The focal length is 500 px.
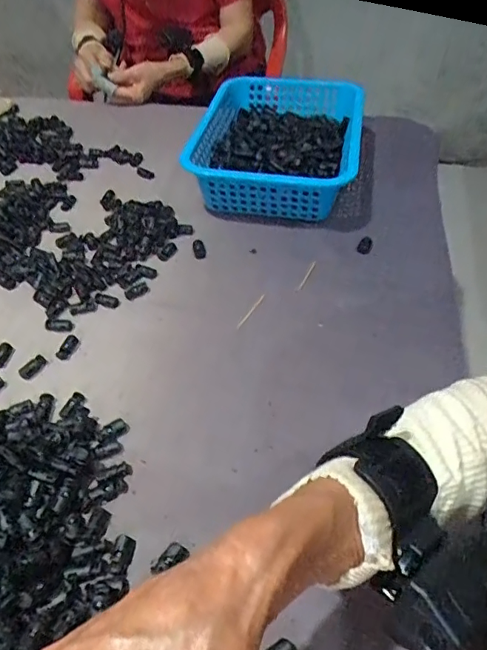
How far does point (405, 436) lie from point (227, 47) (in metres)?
0.95

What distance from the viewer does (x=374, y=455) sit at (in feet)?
0.80

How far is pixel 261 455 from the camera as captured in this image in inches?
17.38

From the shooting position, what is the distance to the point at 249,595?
6.87 inches

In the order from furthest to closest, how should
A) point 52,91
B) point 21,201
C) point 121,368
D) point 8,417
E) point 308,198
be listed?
point 52,91 > point 21,201 > point 308,198 > point 121,368 > point 8,417

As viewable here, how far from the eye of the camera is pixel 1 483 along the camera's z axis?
1.293ft

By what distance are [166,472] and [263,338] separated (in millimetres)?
174

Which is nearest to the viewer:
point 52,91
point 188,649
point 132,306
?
point 188,649

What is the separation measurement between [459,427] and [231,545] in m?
0.15

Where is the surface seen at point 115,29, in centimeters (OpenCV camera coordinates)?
(-28.1, -64.8, 110.7)

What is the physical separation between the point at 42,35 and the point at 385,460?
5.772 ft

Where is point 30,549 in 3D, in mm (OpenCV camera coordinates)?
(-152, 160, 360)

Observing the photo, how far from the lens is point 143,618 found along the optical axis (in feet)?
0.54

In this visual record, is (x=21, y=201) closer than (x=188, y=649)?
No

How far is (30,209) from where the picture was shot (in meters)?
0.68

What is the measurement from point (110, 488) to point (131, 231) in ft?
1.11

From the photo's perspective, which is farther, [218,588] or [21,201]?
[21,201]

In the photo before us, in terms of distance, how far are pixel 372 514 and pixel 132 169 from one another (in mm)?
666

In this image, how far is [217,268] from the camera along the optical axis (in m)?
0.61

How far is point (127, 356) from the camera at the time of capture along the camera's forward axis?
20.46 inches

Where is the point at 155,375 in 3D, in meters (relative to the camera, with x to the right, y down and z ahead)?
(-0.088, 0.050, 0.499)

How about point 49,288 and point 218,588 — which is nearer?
point 218,588

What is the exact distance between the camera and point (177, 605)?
6.60 inches
